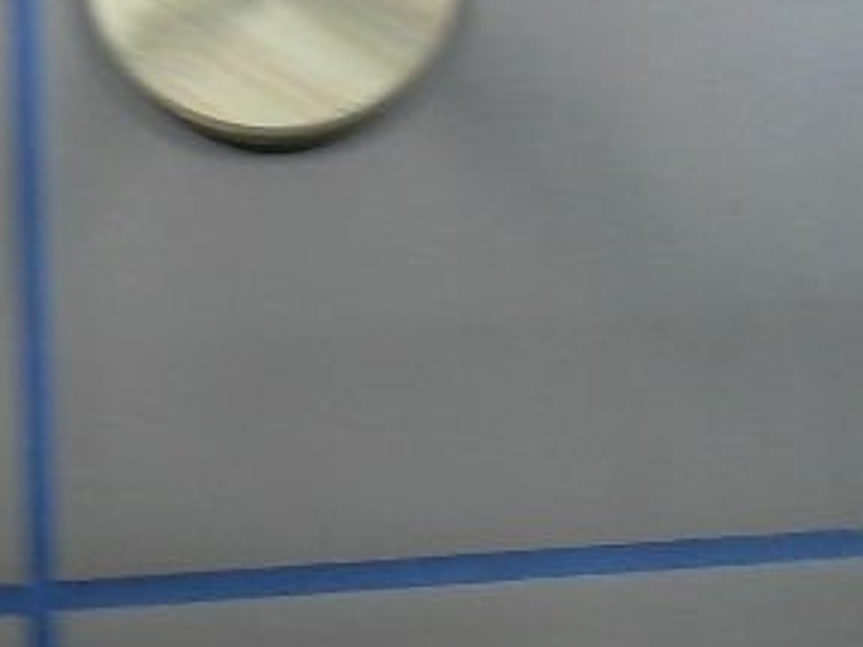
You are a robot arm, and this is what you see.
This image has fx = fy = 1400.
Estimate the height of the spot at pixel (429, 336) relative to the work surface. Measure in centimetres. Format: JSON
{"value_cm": 0.0}

